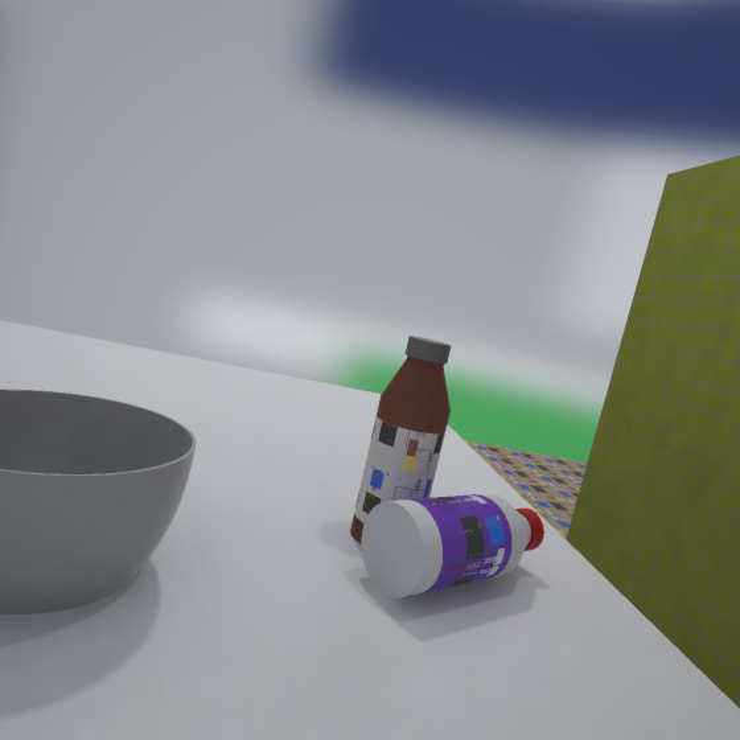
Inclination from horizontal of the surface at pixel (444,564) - 87°
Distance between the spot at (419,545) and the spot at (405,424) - 8.8 centimetres
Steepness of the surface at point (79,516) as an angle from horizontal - 86°
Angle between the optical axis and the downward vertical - 83°
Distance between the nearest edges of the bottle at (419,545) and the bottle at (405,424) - 0.6 centimetres
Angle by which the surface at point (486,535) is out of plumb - 31°
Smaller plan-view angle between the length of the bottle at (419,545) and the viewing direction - 50°
